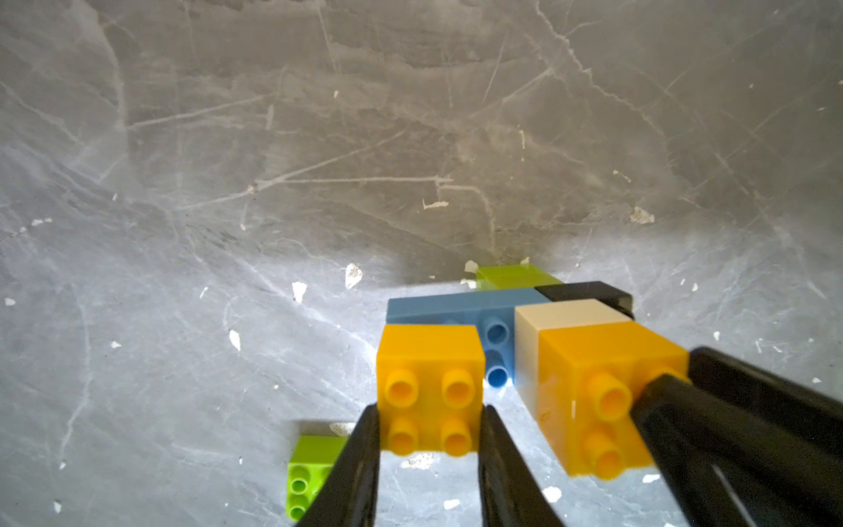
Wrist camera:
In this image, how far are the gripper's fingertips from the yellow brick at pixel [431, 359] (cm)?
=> Roughly 2.7 cm
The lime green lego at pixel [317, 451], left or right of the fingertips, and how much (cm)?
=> Left: 6.0 cm
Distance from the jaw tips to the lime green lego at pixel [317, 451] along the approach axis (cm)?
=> Roughly 3.9 cm
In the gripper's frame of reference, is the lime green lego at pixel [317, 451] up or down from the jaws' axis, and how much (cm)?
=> Down: 7.8 cm
